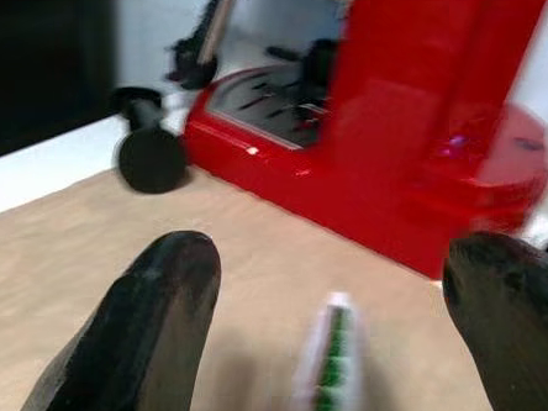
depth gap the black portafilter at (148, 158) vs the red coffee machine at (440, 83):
8 cm
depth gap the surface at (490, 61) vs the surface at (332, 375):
4 cm
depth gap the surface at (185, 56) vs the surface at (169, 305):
34 cm
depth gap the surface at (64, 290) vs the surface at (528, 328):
19 cm
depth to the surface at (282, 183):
35 cm
